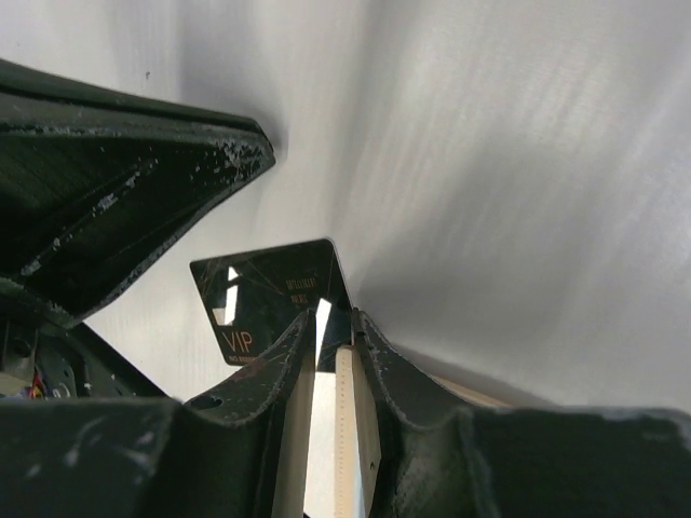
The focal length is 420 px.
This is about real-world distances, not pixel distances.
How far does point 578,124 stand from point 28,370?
0.155 meters

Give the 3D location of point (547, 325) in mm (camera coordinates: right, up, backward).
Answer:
(55, -17, -114)

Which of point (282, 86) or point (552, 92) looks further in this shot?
point (282, 86)

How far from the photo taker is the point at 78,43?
184mm

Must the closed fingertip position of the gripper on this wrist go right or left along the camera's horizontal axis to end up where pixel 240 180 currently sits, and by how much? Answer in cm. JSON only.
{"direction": "left", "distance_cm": 3.1}

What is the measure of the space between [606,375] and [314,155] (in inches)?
4.13

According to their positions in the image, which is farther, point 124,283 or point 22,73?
point 124,283

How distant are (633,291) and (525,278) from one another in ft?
0.081

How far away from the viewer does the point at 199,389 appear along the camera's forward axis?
23.0 centimetres

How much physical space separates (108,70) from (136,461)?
7.78 inches

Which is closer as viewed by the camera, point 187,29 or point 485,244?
point 485,244

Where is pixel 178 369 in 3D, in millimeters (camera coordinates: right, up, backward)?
(-93, -60, -235)

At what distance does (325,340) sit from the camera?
6.41 inches

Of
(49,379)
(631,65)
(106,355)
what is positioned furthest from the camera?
(49,379)

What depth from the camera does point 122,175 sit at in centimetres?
11.9

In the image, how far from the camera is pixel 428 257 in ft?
0.417

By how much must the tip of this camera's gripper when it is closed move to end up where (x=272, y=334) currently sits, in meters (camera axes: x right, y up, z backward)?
(-0.027, -0.010, -0.030)

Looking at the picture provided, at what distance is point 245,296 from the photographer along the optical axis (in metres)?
0.180

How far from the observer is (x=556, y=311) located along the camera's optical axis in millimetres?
112

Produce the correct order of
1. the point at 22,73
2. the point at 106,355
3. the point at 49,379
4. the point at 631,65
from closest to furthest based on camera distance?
the point at 631,65, the point at 22,73, the point at 106,355, the point at 49,379

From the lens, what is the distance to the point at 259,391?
0.261 ft

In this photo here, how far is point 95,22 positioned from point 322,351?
0.164 m

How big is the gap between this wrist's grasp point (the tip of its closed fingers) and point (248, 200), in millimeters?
56

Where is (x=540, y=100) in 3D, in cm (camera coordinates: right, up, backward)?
(4.5, 3.8, -9.8)

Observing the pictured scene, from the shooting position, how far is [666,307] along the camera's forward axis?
0.098 metres

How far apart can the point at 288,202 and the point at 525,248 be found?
0.261 ft

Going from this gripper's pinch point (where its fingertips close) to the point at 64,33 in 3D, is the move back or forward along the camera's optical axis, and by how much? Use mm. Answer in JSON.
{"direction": "forward", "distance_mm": 38}
